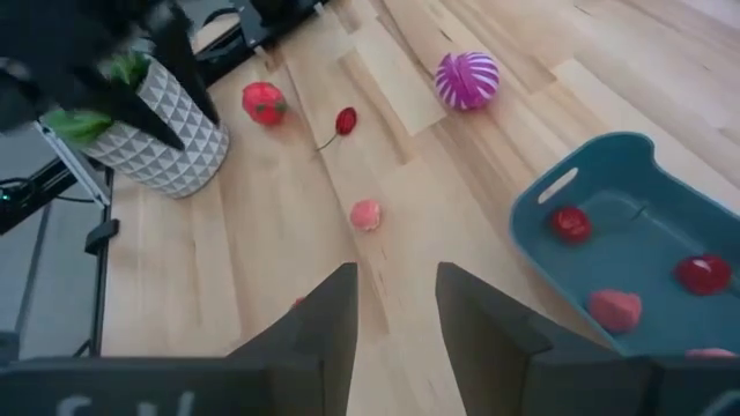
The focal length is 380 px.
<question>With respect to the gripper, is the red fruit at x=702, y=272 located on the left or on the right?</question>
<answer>right</answer>
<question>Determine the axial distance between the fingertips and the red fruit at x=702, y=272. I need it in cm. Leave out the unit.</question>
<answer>9.6</answer>
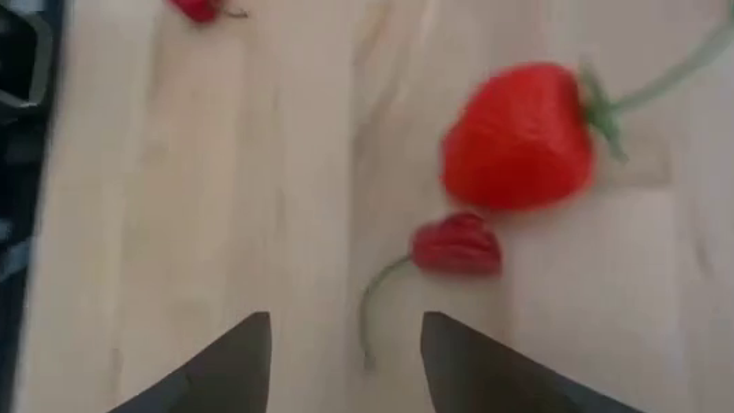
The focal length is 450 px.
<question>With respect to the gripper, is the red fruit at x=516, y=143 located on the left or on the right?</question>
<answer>right</answer>
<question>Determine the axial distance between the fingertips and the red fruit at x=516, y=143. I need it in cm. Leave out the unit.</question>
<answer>2.1</answer>
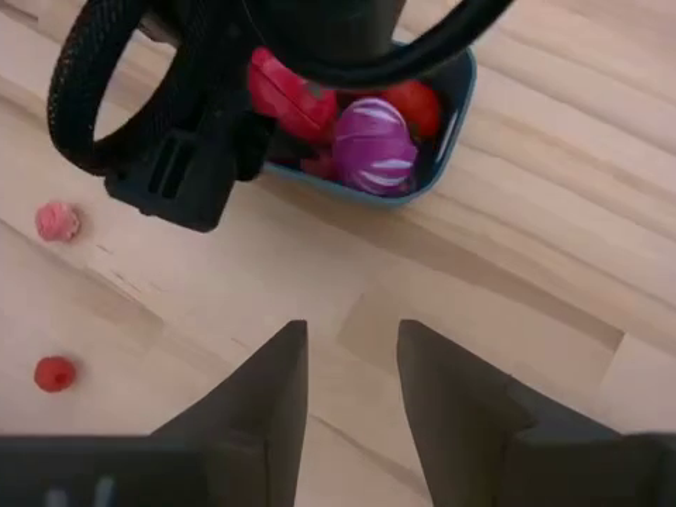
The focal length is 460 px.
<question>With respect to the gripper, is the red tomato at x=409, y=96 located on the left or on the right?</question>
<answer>right</answer>
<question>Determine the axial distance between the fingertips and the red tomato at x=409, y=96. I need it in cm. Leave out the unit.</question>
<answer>19.5</answer>
